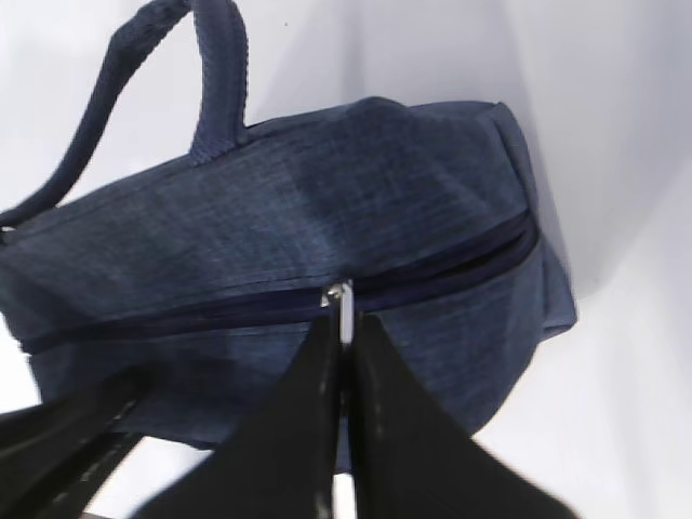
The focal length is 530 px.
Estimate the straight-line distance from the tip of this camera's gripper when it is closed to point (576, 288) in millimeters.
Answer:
210

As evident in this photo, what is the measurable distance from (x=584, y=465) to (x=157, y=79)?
38.0 cm

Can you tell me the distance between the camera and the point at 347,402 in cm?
11.0

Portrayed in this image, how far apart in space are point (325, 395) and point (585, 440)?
0.929 ft

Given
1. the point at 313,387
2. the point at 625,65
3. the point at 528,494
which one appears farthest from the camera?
the point at 625,65

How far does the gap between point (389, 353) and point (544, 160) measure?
0.22m

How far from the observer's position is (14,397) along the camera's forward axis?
0.52 metres

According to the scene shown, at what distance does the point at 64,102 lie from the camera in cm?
43.8

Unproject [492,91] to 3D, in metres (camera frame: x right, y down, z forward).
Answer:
(0.080, -0.083, 0.297)

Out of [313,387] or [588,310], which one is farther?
[588,310]

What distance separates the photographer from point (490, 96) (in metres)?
0.30

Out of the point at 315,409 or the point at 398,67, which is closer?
the point at 315,409

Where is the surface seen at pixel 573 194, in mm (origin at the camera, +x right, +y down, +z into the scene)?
(119, -24, 283)

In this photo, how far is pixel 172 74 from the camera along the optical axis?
0.38 meters

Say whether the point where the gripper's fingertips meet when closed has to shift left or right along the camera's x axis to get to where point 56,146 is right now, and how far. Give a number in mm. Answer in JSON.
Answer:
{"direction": "left", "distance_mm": 244}

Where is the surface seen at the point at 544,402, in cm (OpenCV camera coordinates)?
(11.6, 9.7, 31.7)

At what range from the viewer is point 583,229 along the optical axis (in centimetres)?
28.3

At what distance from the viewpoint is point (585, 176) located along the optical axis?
0.28 metres

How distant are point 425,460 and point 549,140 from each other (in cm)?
25.1

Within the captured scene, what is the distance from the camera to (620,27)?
26.2cm

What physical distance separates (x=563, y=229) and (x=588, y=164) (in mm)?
36

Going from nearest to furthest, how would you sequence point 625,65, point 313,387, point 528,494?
point 528,494, point 313,387, point 625,65

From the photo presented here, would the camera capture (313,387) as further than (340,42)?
No

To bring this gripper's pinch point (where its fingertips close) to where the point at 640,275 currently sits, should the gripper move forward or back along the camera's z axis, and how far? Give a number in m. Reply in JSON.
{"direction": "forward", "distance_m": 0.154}

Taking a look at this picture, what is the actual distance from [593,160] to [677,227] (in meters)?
0.05

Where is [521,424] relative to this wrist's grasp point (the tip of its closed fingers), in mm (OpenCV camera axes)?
(107, 87, 204)

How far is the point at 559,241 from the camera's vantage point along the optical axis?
28.9 cm
